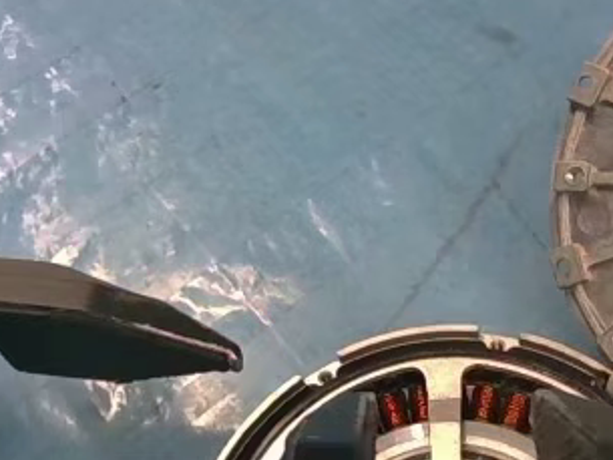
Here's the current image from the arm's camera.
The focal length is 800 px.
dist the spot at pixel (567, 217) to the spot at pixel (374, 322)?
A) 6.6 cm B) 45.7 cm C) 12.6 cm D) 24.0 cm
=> A) 6.6 cm
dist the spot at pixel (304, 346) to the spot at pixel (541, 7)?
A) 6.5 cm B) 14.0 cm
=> B) 14.0 cm
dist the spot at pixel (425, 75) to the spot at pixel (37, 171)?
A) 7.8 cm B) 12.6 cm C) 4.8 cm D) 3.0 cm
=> B) 12.6 cm
